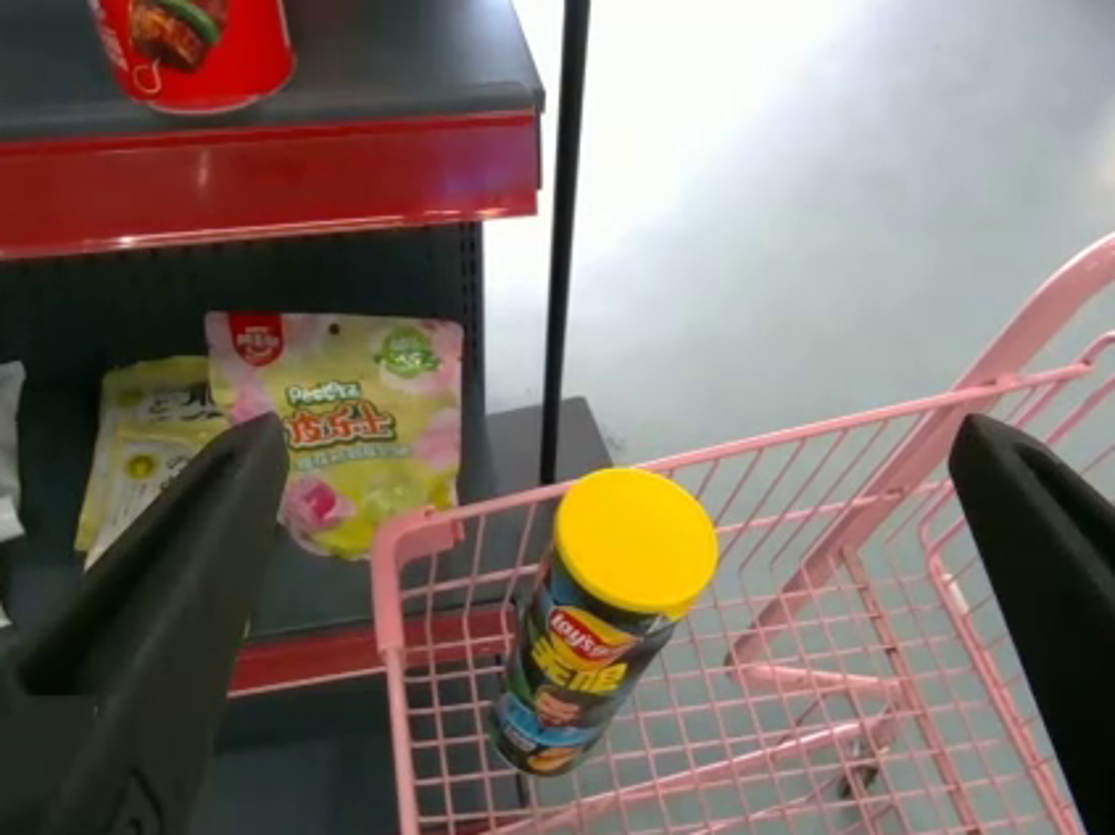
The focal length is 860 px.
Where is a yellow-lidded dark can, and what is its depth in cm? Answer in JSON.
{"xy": [636, 551], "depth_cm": 34.1}
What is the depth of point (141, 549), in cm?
9.1
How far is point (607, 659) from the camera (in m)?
0.382
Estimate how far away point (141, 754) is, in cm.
7.8
